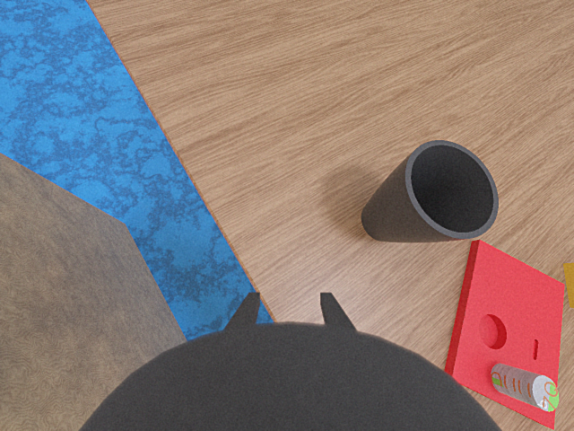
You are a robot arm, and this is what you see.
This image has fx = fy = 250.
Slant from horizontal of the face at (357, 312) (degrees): 0°
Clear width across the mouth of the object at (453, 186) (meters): 0.077 meters
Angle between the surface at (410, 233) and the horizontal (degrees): 83°
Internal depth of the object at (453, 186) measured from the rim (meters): 0.101 meters
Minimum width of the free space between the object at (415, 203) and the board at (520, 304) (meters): 0.091 meters
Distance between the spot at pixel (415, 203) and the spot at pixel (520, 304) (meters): 0.238 meters
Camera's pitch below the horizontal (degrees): 71°
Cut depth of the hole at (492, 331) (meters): 0.011 meters
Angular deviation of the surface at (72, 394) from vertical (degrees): 0°
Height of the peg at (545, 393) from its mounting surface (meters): 0.041 meters
